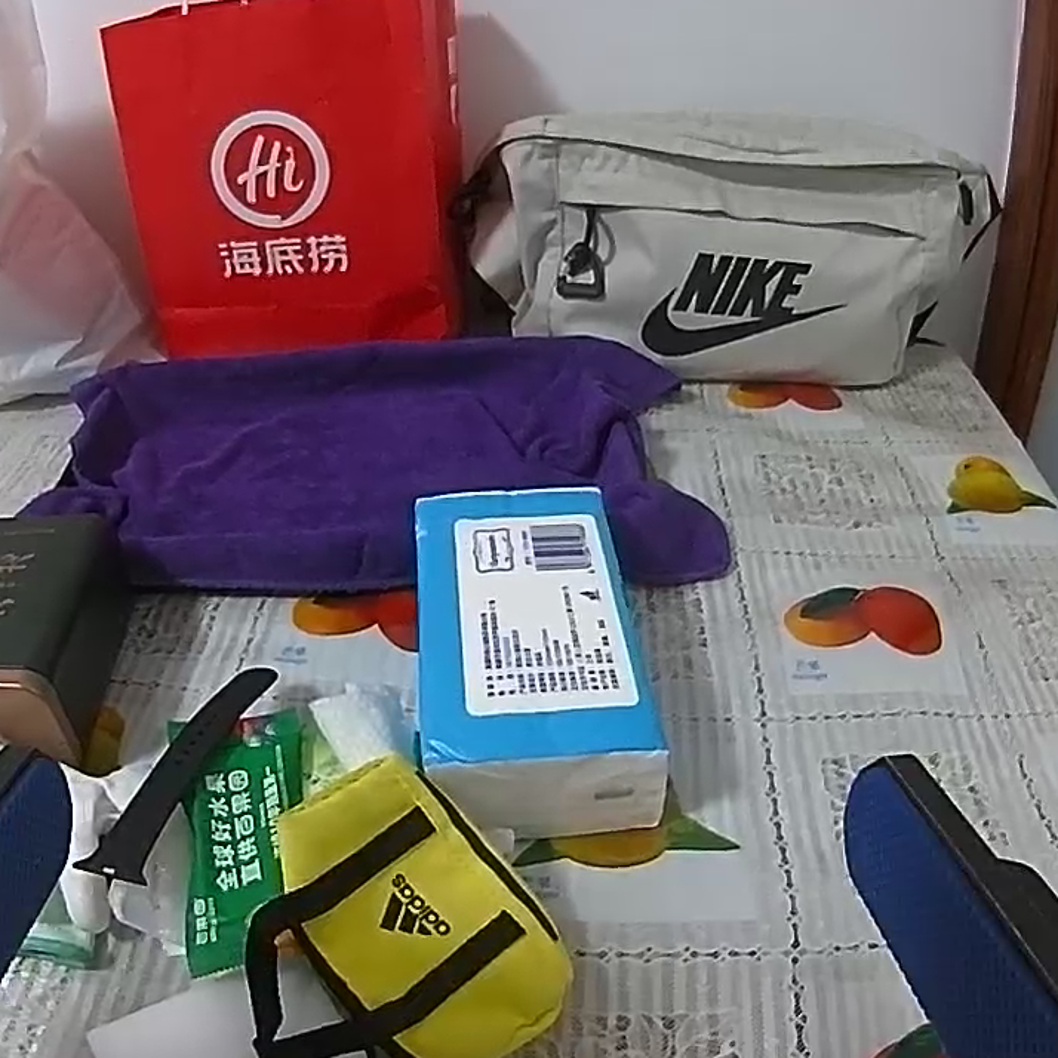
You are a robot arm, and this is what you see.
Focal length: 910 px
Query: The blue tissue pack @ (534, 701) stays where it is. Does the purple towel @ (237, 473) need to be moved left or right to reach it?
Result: Right.
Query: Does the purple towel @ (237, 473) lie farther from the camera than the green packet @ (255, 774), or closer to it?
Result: Farther.
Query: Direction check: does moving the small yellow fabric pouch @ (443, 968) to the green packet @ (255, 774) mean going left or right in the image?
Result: Left.
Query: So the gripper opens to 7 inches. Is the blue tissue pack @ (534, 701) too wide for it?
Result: No.
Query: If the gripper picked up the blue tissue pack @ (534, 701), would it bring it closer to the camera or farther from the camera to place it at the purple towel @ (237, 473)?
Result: Farther.
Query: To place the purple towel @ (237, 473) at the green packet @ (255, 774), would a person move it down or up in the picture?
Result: Down.
